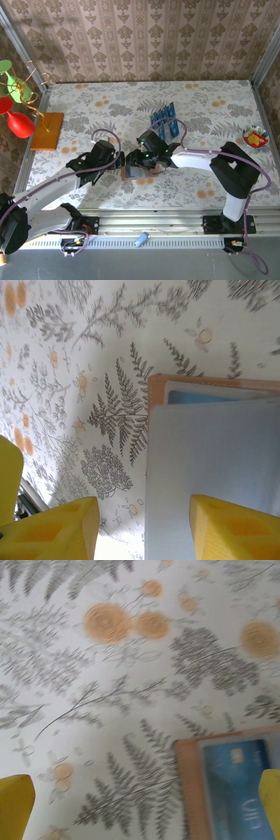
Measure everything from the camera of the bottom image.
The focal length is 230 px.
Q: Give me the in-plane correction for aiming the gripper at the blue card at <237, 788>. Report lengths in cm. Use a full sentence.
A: Aligning the claw with the blue card at <237, 788> in the end effector's frame takes 7.1 centimetres to the right and 6.5 centimetres down.
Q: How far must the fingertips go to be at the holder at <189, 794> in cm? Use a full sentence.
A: The holder at <189, 794> sits 9.7 centimetres from the gripper's fingertips.
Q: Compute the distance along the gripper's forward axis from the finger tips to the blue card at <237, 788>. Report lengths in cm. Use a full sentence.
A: To be level with the blue card at <237, 788>, the gripper must still advance 5.7 centimetres.
